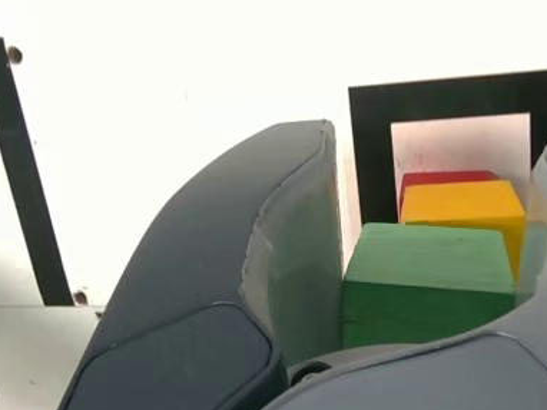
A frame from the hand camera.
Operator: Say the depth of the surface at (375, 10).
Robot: ~23.6 cm.
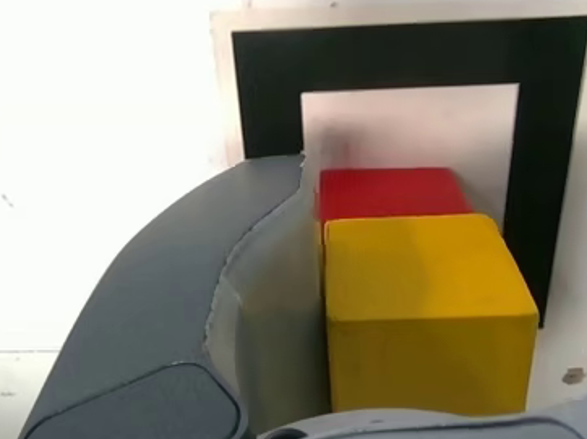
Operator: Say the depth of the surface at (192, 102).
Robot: ~18.3 cm.
